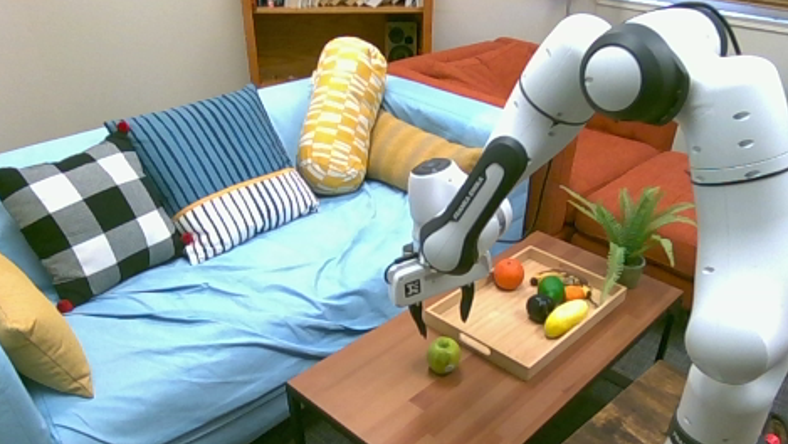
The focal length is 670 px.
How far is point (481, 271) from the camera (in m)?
1.248
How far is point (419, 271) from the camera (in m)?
1.184
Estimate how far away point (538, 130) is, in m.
0.882
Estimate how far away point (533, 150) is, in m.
0.895
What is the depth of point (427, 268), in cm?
118.8
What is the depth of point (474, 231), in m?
0.975
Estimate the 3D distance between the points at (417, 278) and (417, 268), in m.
0.022
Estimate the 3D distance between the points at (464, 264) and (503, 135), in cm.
20.9
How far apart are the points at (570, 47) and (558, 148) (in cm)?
14.3
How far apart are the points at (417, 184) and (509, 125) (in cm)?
23.2
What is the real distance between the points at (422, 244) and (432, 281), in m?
0.187
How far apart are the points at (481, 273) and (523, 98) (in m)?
0.429
